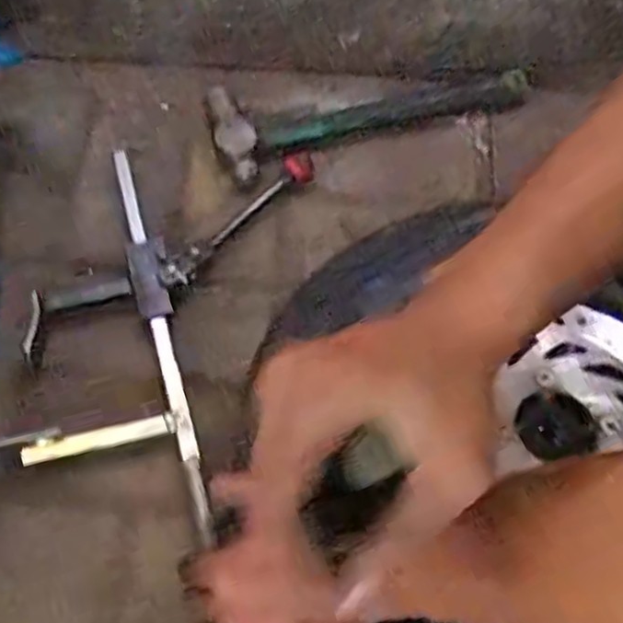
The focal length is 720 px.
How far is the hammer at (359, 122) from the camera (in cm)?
77.7
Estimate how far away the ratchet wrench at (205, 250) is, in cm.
70.1
